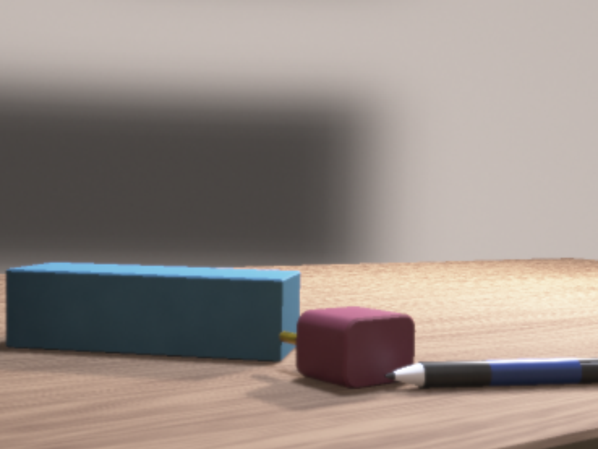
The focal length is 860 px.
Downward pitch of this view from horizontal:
1°
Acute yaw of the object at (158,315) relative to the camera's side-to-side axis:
9°
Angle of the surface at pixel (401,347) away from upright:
0°
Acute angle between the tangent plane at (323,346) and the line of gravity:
0°
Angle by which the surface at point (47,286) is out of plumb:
0°
